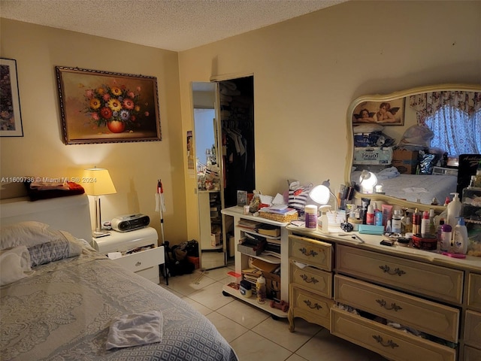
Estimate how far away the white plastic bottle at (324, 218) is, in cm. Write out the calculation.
Endpoints: (325, 204), (323, 232)
Actual size: about 19.0 cm
Size in the image = sqrt((325 - 323)^2 + (232 - 204)^2) = 28 px
Focal length: about 330 px
Depth = focal length * actual size / size in the image = 330 * 19.0 / 28 = 223.9 cm
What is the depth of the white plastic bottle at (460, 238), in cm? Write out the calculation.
Endpoints: (461, 217), (461, 254)
Actual size: about 20.2 cm
Size in the image = 254 - 217 = 37 px
Depth = focal length * actual size / size in the image = 330 * 20.2 / 37 = 180.2 cm
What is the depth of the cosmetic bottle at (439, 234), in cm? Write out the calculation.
Endpoints: (442, 218), (438, 250)
Actual size: about 19.2 cm
Size in the image = sqrt((442 - 438)^2 + (250 - 218)^2) = 32 px
Depth = focal length * actual size / size in the image = 330 * 19.2 / 32 = 198.0 cm
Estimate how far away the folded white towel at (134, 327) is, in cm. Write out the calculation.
Endpoints: (107, 334), (163, 325)
Actual size: about 24.5 cm
Size in the image = sqrt((163 - 107)^2 + (334 - 325)^2) = 57 px
Depth = focal length * actual size / size in the image = 330 * 24.5 / 57 = 141.8 cm
